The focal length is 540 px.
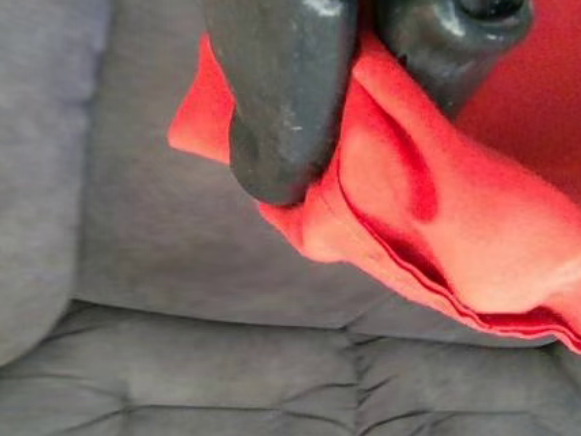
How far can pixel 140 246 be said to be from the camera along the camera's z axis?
2.098ft

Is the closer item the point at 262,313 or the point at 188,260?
the point at 188,260

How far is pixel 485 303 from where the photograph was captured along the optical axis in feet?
0.211

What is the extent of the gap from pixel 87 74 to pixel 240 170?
0.385 metres

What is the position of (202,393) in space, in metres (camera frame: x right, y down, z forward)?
(-0.128, 0.258, 0.802)

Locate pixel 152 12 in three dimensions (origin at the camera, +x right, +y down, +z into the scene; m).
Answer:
(-0.108, -0.161, 0.430)

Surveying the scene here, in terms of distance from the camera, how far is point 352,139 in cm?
6.0

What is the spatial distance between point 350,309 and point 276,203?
0.795 metres

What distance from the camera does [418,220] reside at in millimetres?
61

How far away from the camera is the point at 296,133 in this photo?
0.209 ft

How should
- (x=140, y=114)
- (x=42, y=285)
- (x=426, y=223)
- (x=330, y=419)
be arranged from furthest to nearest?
1. (x=330, y=419)
2. (x=42, y=285)
3. (x=140, y=114)
4. (x=426, y=223)

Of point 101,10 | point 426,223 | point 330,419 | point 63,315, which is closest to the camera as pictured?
point 426,223

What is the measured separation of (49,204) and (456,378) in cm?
76.8

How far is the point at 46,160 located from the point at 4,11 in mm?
147

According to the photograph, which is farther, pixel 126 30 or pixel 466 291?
pixel 126 30

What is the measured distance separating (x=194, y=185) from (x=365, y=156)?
0.508m

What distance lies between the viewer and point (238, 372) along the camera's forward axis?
82.8 centimetres

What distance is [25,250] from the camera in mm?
520

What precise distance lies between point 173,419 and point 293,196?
0.774m

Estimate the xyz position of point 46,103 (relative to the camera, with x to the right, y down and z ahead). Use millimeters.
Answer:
(-175, -82, 398)

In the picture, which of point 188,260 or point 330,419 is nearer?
point 188,260

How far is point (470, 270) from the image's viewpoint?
0.200ft

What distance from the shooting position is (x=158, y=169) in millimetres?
538
